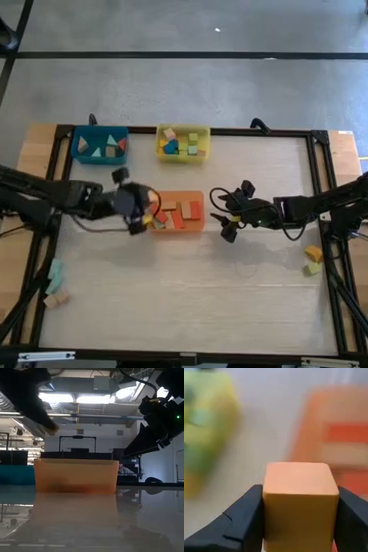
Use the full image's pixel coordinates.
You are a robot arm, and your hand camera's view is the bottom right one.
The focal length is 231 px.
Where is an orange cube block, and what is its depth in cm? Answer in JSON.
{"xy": [300, 506], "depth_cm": 8.8}
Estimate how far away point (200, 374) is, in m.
0.352
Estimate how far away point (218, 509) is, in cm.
30.0
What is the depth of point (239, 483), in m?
0.309
